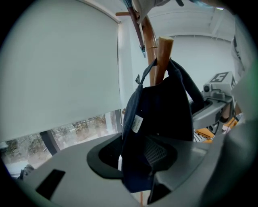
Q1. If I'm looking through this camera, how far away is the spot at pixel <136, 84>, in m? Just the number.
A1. 0.691

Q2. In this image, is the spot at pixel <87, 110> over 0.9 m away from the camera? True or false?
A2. False

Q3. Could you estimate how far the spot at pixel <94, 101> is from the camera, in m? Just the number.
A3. 0.581

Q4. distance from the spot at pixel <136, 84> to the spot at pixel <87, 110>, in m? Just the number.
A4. 0.594

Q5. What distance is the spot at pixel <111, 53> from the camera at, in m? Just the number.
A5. 0.682

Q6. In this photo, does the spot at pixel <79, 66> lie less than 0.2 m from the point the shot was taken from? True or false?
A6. False

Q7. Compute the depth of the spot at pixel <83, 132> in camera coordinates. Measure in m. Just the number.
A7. 0.629

